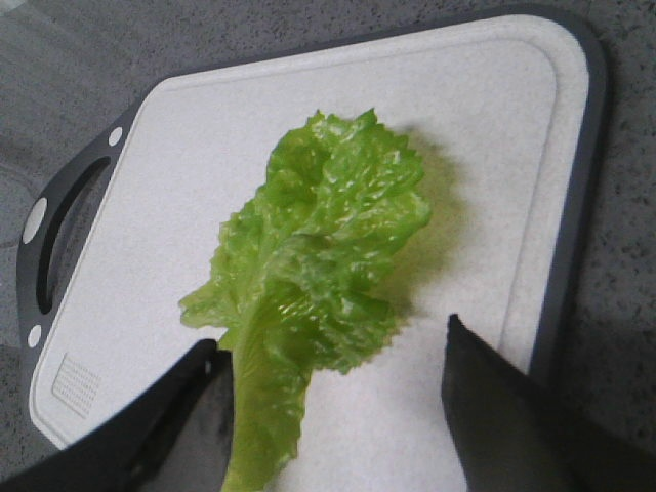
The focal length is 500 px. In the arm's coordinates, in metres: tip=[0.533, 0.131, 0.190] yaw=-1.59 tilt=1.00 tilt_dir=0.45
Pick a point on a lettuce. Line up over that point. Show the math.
Lettuce: at (319, 257)
Going straight down, the gripper lands at: (449, 407)
Offset right in the picture ≈ -0.029 m
Offset up in the picture ≈ 0.050 m
Picture right, in the arm's axes = (cos(yaw), sin(yaw)) = (cos(-1.59), sin(-1.59)) = (-0.019, -1.000)
Picture up, in the arm's axes = (-sin(yaw), cos(yaw)) = (1.000, -0.019)
Move = offset right * picture right + offset up * picture up = -0.029 * (-0.019, -1.000) + 0.050 * (1.000, -0.019) = (0.051, 0.028) m
New position = tip + move = (0.533, 0.131) + (0.051, 0.028) = (0.584, 0.159) m
Distance to move = sqrt(0.051^2 + 0.028^2) = 0.058 m
Lined up to begin with (within 0.02 m)? 0.058 >= 0.02, so no
